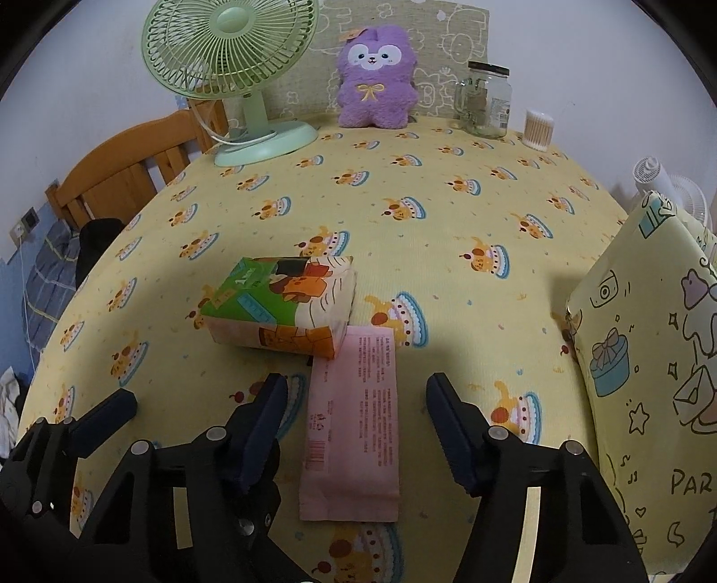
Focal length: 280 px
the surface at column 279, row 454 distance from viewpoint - 0.11 m
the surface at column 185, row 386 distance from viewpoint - 0.13 m
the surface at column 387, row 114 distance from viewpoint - 0.37 m
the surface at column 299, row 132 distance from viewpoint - 0.36 m
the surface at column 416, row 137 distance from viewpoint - 0.36 m
